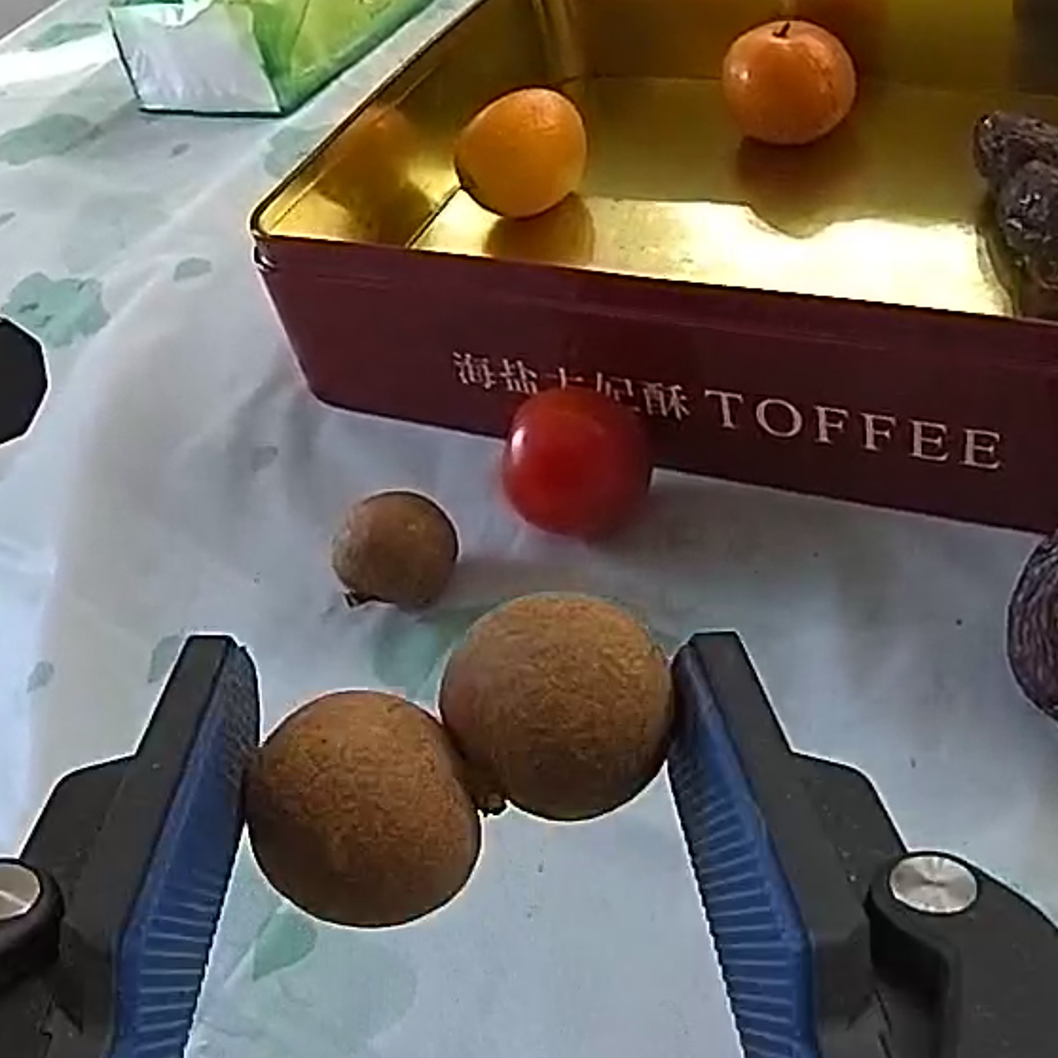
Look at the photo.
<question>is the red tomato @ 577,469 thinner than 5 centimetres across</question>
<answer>yes</answer>
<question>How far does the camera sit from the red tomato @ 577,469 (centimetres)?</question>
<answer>about 23.2 centimetres</answer>
